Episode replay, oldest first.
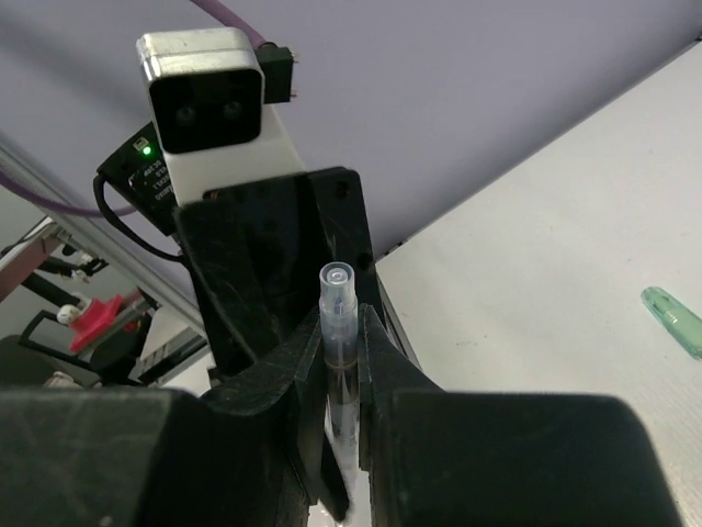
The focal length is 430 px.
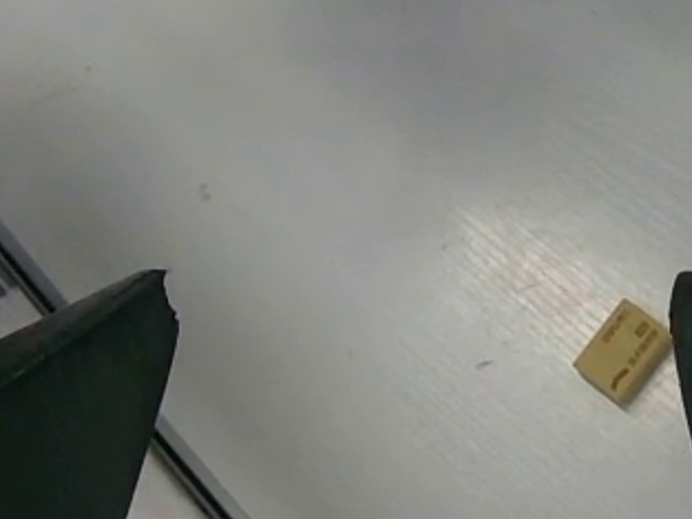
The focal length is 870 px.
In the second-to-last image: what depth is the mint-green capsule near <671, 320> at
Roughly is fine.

About 40 cm

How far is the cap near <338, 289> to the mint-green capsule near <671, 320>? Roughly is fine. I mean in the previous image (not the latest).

About 42 cm

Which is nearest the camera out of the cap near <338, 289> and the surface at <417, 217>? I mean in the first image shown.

The cap near <338, 289>

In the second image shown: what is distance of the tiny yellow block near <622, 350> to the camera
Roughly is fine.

About 31 cm

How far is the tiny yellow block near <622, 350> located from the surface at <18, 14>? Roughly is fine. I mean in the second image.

About 40 cm

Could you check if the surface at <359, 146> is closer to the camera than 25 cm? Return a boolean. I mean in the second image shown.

False

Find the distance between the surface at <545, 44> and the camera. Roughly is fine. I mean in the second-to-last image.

About 70 cm

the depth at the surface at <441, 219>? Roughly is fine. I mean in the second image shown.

About 37 cm

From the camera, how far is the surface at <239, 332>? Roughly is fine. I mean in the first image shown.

About 16 cm

